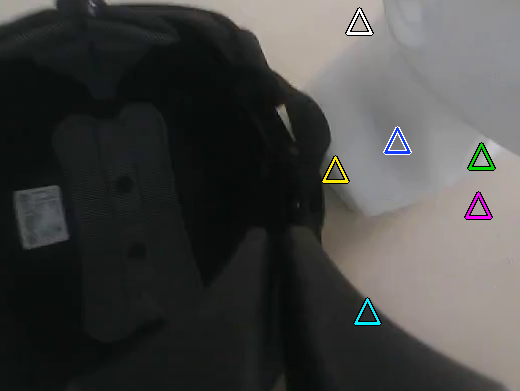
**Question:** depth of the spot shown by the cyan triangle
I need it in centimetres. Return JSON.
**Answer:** {"result_cm": 8.1}

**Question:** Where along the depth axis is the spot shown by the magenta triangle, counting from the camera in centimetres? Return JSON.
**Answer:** {"result_cm": 41.4}

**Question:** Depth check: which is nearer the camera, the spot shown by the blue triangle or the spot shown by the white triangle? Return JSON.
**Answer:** {"result": "spot shown by the blue triangle"}

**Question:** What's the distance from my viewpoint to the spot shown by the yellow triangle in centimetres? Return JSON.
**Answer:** {"result_cm": 37.8}

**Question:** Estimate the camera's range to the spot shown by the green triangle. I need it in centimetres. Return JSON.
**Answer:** {"result_cm": 37.0}

